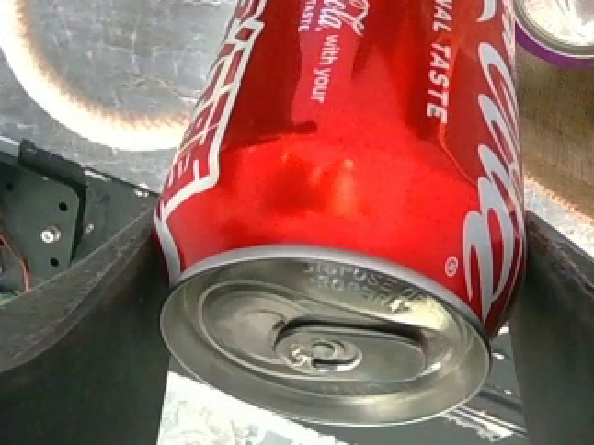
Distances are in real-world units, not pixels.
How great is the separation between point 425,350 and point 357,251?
0.025 m

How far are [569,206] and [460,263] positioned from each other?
0.133 metres

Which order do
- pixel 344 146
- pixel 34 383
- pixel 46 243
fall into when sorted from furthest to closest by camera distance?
pixel 46 243, pixel 344 146, pixel 34 383

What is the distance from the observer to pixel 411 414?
0.130 m

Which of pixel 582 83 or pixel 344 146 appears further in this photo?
pixel 582 83

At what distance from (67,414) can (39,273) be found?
0.420 m

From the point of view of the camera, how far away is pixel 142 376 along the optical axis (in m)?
0.117

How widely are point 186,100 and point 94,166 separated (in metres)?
0.079

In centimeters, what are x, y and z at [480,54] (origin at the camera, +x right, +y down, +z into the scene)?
(3.3, -3.0, 12.4)

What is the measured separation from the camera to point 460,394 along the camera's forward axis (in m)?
0.122

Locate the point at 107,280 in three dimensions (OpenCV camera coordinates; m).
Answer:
(-0.027, 0.008, 0.107)

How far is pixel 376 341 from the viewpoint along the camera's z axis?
4.38 inches

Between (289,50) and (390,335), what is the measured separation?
0.049m

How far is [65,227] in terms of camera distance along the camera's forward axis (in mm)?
465

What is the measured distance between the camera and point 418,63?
0.374 ft

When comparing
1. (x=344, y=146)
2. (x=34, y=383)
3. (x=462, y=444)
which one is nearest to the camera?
(x=34, y=383)

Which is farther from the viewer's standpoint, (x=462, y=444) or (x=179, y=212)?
(x=462, y=444)

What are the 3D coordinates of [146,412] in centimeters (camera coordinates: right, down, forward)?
(-2.4, 3.0, 12.1)

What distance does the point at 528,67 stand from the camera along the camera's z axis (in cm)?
35.0

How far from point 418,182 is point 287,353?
37 mm

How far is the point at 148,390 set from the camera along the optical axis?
12.1 centimetres

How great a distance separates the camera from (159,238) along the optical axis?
127mm

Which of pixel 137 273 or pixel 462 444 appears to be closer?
pixel 137 273
